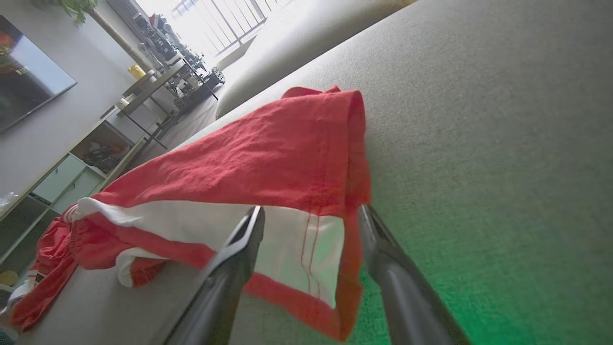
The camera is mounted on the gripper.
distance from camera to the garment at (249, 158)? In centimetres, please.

14.4 cm

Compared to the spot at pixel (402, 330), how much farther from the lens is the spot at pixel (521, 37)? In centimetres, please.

8.9 cm

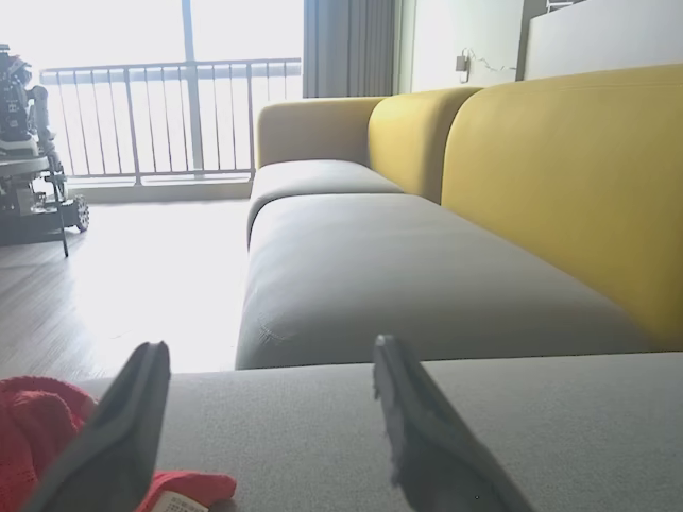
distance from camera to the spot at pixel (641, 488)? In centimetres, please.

34.8 cm

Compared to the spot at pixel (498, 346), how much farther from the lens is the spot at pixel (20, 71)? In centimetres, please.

196.0 cm

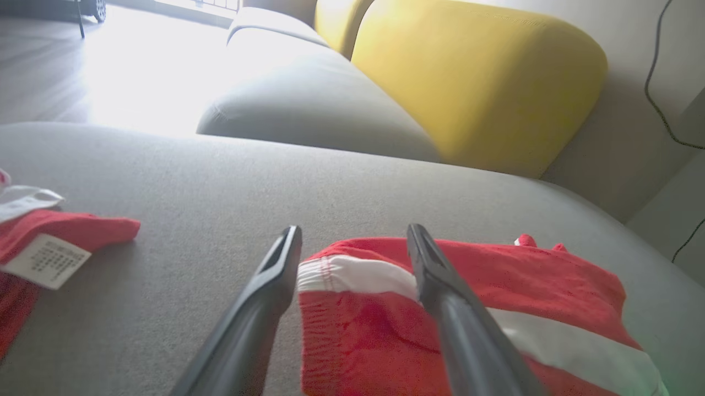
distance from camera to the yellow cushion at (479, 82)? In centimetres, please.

65.0 cm

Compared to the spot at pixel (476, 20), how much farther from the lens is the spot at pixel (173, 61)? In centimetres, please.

99.9 cm

